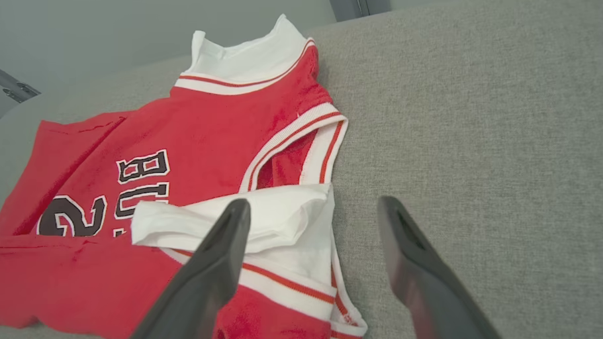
Prompt: Determine whether point column 527, row 138 is positioned at a distance of less than 10 centimetres from the camera.
Response: No.

Prompt: Is point column 345, row 116 less than 50 centimetres from the camera?
Response: Yes.

Prompt: In terms of distance to the camera, which is greater: point column 59, row 24 or point column 296, row 317? Answer in a sentence.
Response: The farther one is point column 59, row 24.

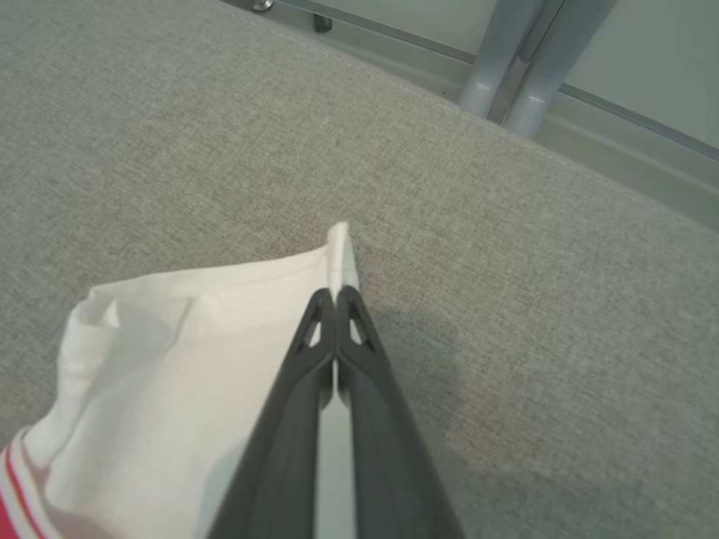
Prompt: Determine whether point column 529, row 349 is positioned at a distance of less than 7.1 centimetres from the camera.
Response: No.

Prompt: Is point column 51, row 192 less than 30 centimetres from the camera?
Response: Yes.

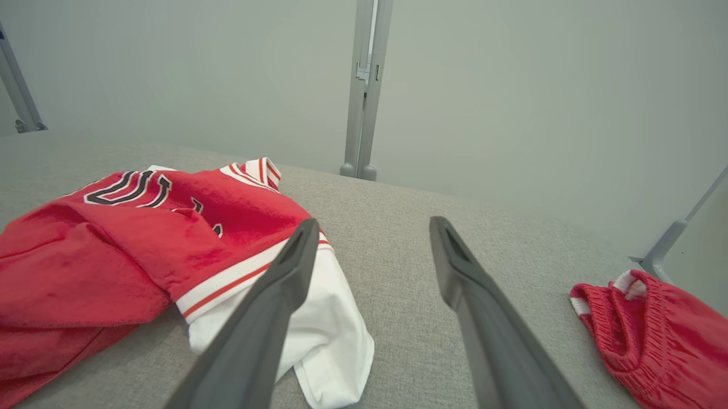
Prompt: Determine whether point column 521, row 298 is positioned at a distance of less than 20 centimetres from the camera.
Response: No.

Prompt: Is point column 565, row 198 less than 100 centimetres from the camera?
Response: Yes.

